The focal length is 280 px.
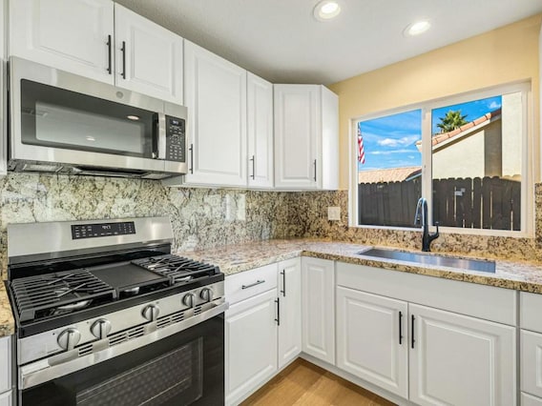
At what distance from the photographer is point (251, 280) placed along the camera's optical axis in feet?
5.65

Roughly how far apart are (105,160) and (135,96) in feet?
1.20

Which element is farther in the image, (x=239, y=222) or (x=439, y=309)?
(x=239, y=222)

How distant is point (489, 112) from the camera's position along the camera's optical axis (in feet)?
6.50

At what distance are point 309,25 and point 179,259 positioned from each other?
1658 millimetres

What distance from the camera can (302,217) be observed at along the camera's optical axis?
288cm

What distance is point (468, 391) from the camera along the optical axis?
1.45 metres

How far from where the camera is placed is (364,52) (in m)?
2.12

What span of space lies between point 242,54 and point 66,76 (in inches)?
51.2

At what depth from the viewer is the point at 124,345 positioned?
3.43 ft

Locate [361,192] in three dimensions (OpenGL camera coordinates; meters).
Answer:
(0.85, 0.10, -2.63)

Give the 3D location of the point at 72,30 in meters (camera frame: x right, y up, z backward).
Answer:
(-0.89, 0.77, -1.24)

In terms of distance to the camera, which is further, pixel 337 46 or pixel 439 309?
pixel 337 46

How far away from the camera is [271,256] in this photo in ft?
6.07

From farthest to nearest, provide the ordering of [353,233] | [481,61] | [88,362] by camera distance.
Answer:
1. [353,233]
2. [481,61]
3. [88,362]

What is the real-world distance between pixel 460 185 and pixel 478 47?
3.13 feet

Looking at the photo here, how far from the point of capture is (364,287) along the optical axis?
1813mm

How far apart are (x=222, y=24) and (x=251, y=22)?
18 cm

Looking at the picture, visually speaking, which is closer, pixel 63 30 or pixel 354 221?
pixel 63 30

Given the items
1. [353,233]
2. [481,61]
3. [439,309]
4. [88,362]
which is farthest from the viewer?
[353,233]

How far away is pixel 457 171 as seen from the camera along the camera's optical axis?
2.11m

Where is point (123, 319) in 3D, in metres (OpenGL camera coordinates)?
(-0.56, -0.45, -1.06)

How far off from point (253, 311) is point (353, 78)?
2154 mm
